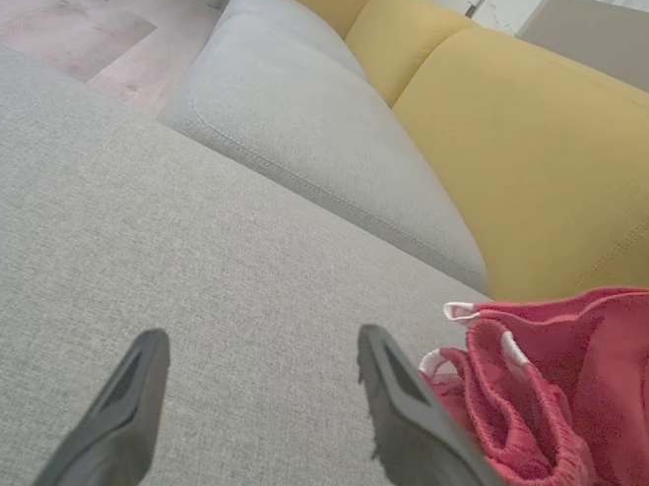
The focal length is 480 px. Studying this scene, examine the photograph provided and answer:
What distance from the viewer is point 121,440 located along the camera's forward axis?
0.070 metres

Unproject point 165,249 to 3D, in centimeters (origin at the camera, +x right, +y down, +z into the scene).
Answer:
(-9.5, 0.3, 28.1)

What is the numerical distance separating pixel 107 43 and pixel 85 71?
14.24 inches

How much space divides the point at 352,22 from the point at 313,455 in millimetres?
2841

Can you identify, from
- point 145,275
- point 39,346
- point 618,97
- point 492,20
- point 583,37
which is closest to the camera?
point 39,346

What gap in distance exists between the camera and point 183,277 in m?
0.270

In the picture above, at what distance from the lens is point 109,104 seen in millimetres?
426

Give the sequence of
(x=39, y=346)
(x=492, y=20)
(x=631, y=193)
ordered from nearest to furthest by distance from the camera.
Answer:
(x=39, y=346) → (x=631, y=193) → (x=492, y=20)

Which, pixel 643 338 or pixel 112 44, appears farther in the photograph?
pixel 112 44

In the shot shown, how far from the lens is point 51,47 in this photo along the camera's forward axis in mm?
1409

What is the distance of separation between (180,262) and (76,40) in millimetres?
1617

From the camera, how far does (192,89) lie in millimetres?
723

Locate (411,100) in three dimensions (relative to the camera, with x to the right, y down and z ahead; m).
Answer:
(0.257, -0.430, 1.575)

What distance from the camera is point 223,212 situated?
0.360 meters

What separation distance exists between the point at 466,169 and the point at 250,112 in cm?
59.0

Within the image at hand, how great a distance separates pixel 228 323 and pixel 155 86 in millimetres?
1573

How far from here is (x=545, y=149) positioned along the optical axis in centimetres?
93.4

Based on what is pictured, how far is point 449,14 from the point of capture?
1.801 metres

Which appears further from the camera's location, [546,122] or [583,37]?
[583,37]

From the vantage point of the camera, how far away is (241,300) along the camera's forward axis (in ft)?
0.927

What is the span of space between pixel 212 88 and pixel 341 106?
12.88 inches

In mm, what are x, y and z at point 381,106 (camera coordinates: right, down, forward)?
(142, -349, 1324)

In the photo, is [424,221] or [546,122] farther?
[546,122]
